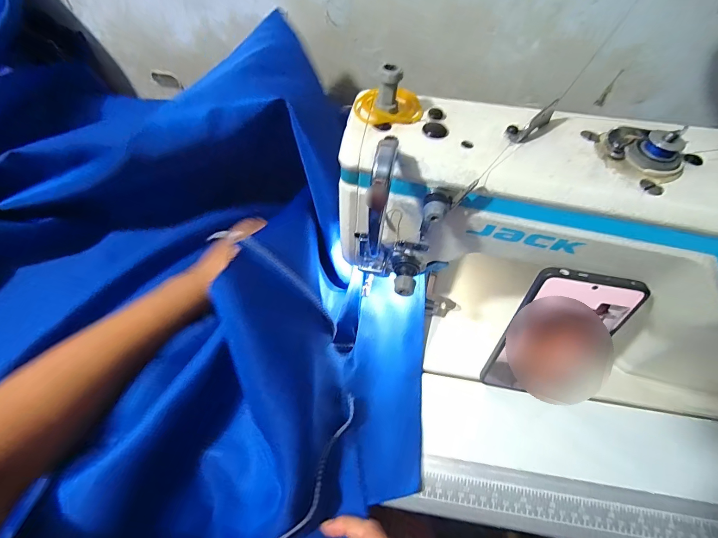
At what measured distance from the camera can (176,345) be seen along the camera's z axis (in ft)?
1.13

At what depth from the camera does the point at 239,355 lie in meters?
0.29

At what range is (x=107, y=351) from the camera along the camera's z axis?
1.047 feet

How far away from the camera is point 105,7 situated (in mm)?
635

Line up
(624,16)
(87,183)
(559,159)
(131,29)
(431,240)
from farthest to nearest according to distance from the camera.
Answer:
(131,29)
(624,16)
(87,183)
(431,240)
(559,159)

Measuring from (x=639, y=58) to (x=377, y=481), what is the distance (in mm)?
728

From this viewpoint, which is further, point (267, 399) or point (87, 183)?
point (87, 183)

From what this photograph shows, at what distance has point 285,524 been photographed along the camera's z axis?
27.9cm

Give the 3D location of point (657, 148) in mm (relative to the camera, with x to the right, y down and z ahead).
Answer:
(187, -76, 220)

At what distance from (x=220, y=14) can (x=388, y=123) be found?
580 millimetres

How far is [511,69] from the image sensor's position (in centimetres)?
60.5

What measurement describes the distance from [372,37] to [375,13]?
0.110 feet

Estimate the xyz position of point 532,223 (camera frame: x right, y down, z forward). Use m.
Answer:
(0.116, -0.030, 0.236)

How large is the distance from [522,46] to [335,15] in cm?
31.3

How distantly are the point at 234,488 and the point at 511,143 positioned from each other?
1.168 feet

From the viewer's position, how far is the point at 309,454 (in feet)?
0.97

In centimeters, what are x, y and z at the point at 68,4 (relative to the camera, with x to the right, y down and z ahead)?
(-53.5, -48.7, 64.1)

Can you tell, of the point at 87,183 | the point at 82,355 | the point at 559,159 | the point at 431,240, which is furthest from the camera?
the point at 87,183

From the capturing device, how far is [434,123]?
9.55 inches

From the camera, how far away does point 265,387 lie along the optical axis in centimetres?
29.5

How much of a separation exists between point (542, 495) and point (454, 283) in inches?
8.90

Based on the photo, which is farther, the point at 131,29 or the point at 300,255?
the point at 131,29

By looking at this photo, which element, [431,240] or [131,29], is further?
[131,29]
